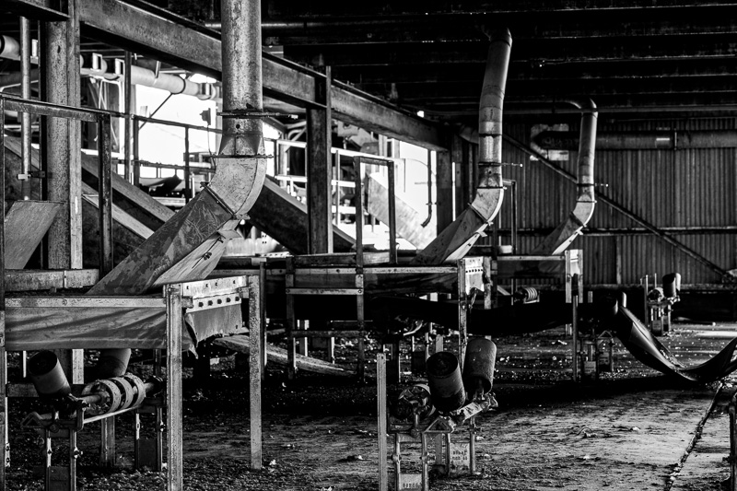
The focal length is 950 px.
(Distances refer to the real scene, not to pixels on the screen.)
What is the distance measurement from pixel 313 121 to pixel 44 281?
7703mm

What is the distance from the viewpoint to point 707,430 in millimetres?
8211

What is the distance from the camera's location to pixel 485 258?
454 inches

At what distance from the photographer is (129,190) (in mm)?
10906

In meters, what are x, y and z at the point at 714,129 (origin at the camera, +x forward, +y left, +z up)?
(21.03, -7.68, 2.58)

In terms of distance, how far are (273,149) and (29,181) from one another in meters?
13.4

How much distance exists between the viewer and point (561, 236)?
16.4m

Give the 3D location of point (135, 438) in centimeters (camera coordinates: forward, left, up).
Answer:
(668, 164, -136)

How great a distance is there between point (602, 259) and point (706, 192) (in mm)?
2736

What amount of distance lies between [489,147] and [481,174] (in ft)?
1.49

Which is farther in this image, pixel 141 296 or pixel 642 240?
pixel 642 240

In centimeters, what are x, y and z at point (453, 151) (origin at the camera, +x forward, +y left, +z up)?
(2156, -194, 214)

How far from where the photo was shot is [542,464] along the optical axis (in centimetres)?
683

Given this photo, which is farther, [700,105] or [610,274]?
[610,274]

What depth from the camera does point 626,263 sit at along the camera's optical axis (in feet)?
70.9

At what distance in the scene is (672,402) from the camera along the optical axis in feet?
32.3

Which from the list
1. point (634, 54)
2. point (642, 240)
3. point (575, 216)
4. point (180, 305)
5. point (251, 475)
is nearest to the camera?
point (180, 305)

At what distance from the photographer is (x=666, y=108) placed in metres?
18.1

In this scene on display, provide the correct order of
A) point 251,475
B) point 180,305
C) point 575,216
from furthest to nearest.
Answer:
1. point 575,216
2. point 251,475
3. point 180,305

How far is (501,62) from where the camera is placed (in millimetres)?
11781

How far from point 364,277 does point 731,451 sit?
539 cm

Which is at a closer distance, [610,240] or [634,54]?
[634,54]

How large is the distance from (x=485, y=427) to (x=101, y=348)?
12.9ft
